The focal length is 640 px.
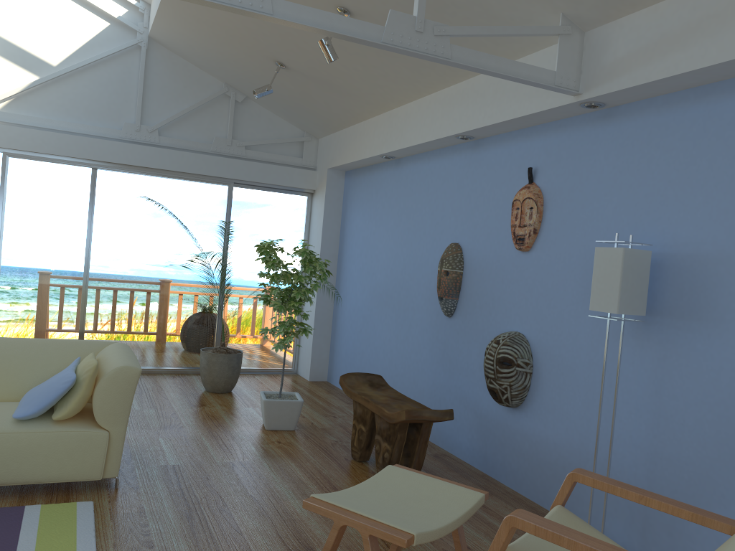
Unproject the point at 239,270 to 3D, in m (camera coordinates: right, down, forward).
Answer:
(-1.34, -0.05, 6.64)

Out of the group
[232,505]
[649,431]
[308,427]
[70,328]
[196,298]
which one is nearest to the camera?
[649,431]

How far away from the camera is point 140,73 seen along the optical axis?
6059mm

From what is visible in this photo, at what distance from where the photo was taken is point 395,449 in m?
3.69

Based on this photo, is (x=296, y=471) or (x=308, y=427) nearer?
(x=296, y=471)

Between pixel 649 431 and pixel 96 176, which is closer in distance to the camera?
pixel 649 431

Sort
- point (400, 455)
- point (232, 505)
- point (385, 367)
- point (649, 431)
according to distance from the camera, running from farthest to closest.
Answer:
point (385, 367)
point (400, 455)
point (232, 505)
point (649, 431)

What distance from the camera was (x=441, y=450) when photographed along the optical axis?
449 cm

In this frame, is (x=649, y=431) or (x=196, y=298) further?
(x=196, y=298)

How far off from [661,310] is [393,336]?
270 centimetres

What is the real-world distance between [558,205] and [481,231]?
754 mm

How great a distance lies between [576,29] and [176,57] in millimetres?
4301

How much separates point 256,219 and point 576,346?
13.5ft

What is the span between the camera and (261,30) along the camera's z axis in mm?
4885

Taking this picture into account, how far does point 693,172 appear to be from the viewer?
2846mm

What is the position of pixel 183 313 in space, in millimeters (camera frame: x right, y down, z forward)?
(-1845, 385, 6379)

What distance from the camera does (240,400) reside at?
17.9ft

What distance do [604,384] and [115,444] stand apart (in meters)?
2.51

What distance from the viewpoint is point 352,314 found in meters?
6.20

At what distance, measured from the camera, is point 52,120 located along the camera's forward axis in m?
5.78

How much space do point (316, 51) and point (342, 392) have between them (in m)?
3.15

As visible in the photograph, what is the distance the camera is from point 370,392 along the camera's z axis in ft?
13.6

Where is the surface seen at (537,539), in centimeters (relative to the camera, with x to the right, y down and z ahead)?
(55, 85, 204)
